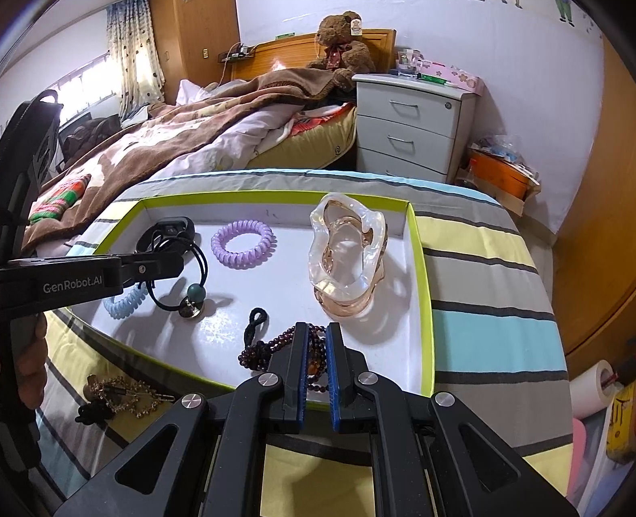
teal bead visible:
yes
